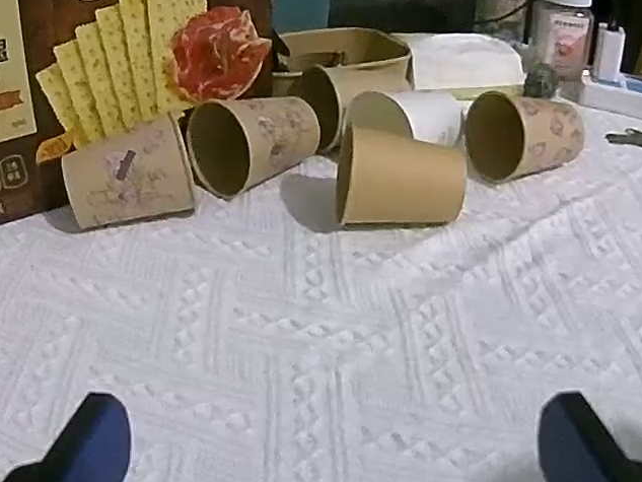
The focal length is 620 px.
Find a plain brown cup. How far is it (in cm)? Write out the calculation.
Pixel: (399, 177)
Edge pixels: (397, 223), (405, 137)
Apparent span = √((405 - 397)² + (223 - 137)²) = 86 px
True span ≈ 5.9 cm
Distance = focal length × true span / apparent span = 620 × 5.9 / 86 = 42.5 cm
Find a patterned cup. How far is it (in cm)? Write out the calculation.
Pixel: (525, 136)
Edge pixels: (523, 95), (523, 177)
Apparent span = 177 - 95 = 82 px
True span ≈ 6.5 cm
Distance = focal length × true span / apparent span = 620 × 6.5 / 82 = 49.1 cm
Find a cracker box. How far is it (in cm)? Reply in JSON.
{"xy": [56, 48], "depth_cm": 39.3}
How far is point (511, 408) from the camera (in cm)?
30.6
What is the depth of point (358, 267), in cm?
40.2
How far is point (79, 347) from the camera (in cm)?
33.0
